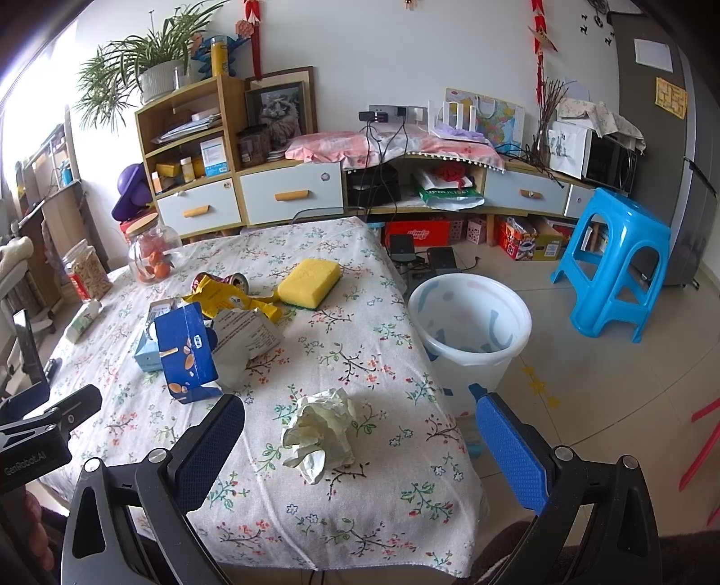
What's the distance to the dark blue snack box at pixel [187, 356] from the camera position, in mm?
It's about 252 millimeters away.
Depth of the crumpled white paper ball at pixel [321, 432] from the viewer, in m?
Maybe 0.189 meters.
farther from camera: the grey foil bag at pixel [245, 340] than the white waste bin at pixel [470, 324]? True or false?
false
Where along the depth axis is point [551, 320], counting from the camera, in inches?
Point [551, 320] sits about 30.8 inches away.
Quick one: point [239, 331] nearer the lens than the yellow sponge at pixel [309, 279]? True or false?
true
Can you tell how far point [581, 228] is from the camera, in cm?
About 75.6 centimeters.
